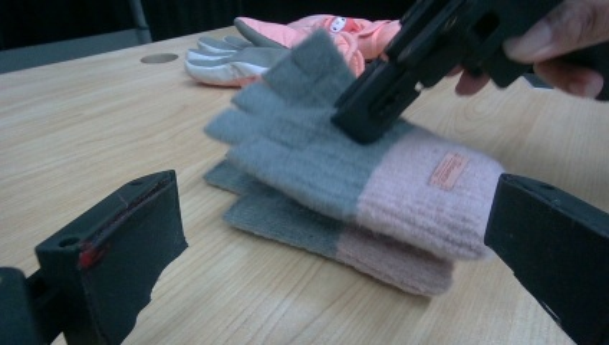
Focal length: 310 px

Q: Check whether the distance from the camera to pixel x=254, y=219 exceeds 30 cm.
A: No
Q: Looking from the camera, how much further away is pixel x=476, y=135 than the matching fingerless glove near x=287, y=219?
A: 9.3 cm
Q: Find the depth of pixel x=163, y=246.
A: 8.0 cm
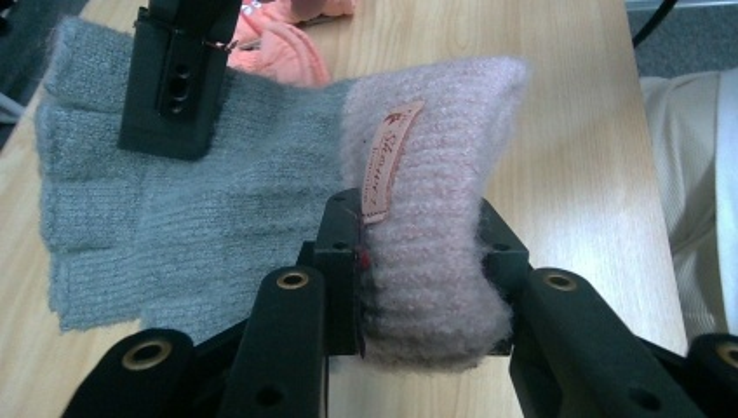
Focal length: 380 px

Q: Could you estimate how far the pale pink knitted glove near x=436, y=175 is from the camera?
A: 8.6 cm
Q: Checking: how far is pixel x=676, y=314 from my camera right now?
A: 20.5 cm
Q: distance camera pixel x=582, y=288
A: 6.9 cm
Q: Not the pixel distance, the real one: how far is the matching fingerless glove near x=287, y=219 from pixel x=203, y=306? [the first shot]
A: 5.9 cm
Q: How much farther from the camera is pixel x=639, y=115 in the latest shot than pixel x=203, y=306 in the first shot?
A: 12.2 cm
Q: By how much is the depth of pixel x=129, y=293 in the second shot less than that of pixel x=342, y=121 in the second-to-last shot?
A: 4.6 cm
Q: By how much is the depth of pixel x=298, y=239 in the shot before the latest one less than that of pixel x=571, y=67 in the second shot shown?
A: 12.6 cm
